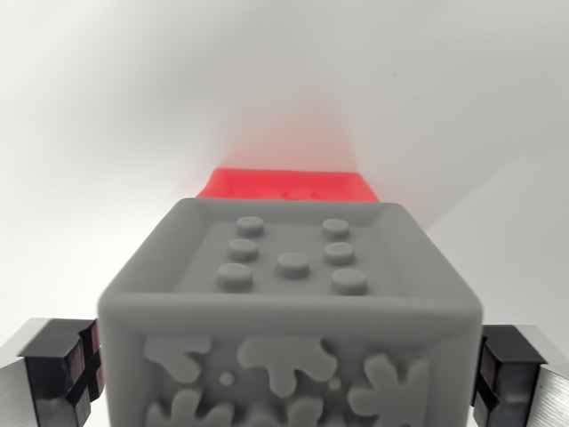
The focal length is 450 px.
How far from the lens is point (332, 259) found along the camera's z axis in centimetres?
8.0

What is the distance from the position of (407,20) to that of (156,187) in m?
0.107

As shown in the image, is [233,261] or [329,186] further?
[329,186]

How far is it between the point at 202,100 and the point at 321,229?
0.085 metres

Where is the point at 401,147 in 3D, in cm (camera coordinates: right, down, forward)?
(4.1, -2.4, 16.2)

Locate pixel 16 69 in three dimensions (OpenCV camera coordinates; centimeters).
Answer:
(-9.5, -5.0, 15.5)

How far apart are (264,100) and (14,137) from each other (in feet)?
0.301

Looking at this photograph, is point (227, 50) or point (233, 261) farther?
point (227, 50)

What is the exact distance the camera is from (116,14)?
0.150m

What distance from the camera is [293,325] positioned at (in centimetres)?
6.4

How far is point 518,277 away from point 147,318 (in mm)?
159

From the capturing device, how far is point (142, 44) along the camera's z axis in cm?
15.2

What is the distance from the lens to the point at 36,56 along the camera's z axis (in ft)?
0.503

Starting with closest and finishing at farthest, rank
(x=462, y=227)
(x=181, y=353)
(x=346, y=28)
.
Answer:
(x=181, y=353) → (x=346, y=28) → (x=462, y=227)

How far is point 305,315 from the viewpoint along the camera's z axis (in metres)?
0.064

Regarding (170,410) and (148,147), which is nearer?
(170,410)

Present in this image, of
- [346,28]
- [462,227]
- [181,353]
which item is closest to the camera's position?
[181,353]

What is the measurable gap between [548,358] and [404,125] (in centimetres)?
9.5

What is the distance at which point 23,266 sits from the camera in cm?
17.5

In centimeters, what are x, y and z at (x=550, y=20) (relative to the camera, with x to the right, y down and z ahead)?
(8.8, -6.5, 15.0)

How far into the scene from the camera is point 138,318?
0.064 m

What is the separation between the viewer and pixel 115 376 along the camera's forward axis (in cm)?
6.7

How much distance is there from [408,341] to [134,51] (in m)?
0.135
